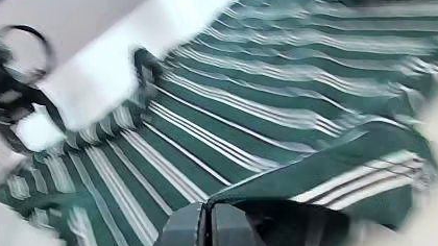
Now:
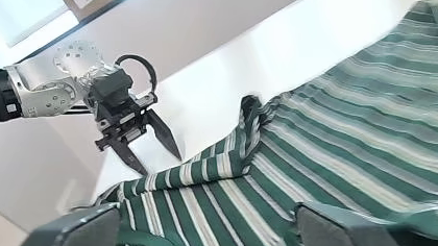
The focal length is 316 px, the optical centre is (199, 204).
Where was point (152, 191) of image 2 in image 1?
[61, 156]
